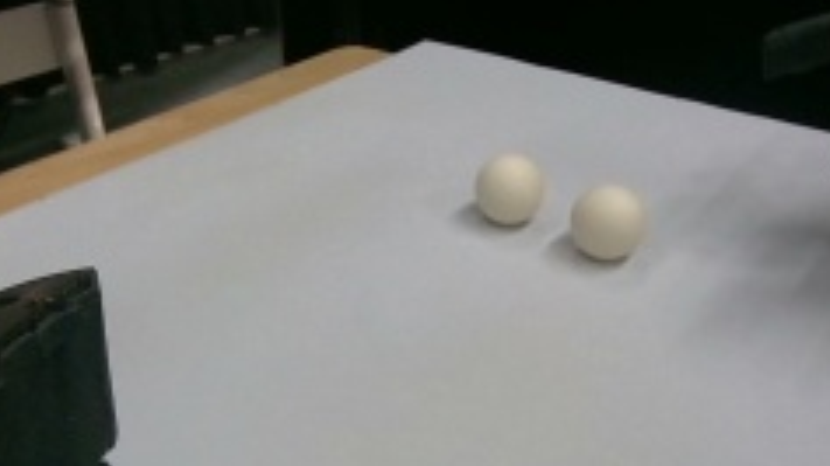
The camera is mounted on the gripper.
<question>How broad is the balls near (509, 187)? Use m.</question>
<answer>0.040</answer>
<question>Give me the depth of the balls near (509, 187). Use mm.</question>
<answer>426</answer>
